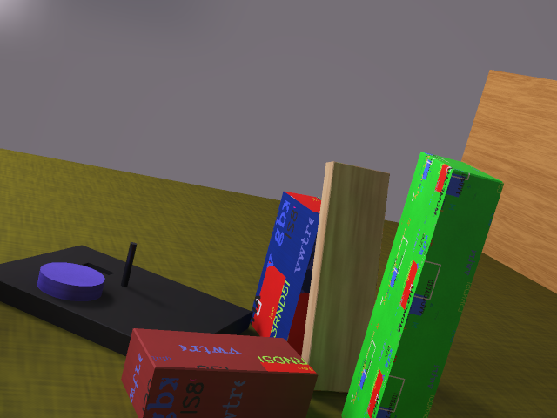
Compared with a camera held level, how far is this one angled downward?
About 11°
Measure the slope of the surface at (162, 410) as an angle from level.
About 90°
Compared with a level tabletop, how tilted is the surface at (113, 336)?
About 90°
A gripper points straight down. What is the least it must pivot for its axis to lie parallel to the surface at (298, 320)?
About 0°
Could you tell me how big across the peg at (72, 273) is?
About 43 mm
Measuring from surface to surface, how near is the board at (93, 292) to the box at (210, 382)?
About 7 mm
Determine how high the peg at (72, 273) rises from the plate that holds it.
About 11 mm
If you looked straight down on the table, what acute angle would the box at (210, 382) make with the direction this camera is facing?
About 62°
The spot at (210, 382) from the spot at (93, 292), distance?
About 135 mm
